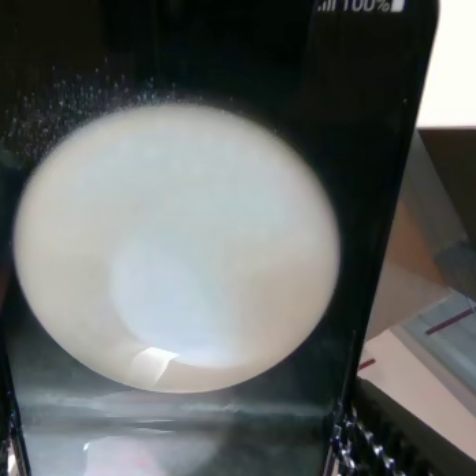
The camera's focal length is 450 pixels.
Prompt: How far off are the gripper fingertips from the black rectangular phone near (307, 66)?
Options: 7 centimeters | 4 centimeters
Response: 7 centimeters

